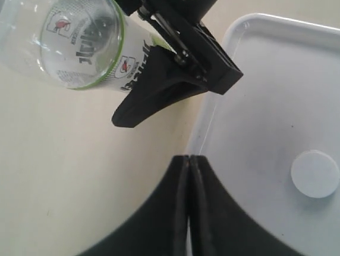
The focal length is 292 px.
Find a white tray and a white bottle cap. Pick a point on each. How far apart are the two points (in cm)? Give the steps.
White tray: at (267, 89), depth: about 29.0 cm
White bottle cap: at (315, 174), depth: about 26.5 cm
Difference across the image: about 8.5 cm
Depth difference = 29.0 - 26.5 = 2.5 cm
Straight-line distance = sqrt(difference across the image^2 + depth difference^2) = sqrt(8.5^2 + 2.5^2) = 8.9 cm
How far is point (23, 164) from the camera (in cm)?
38.2
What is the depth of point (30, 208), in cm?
37.0
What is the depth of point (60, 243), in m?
0.350
